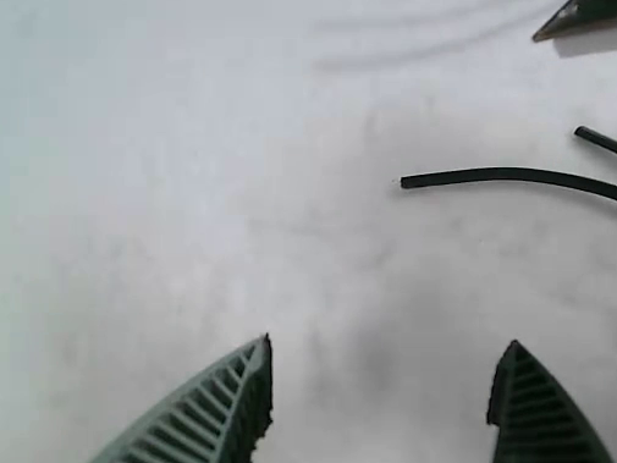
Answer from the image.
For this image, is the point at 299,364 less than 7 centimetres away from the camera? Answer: no
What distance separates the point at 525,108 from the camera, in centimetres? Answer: 17.8 centimetres
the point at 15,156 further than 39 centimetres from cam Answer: no
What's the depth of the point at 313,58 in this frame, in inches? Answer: 7.8 inches
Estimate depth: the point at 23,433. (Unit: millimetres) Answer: 172 millimetres
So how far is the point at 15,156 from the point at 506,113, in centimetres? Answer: 17.6 centimetres
